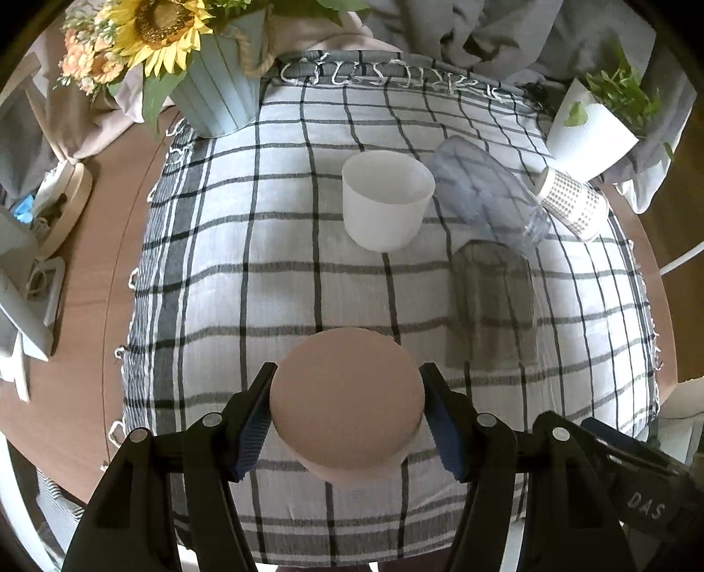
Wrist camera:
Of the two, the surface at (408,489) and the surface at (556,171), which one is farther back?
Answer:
The surface at (556,171)
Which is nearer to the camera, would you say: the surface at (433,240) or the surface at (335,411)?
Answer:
The surface at (335,411)
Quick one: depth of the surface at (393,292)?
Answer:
0.221 m
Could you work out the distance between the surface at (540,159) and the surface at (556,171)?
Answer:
0.106 m
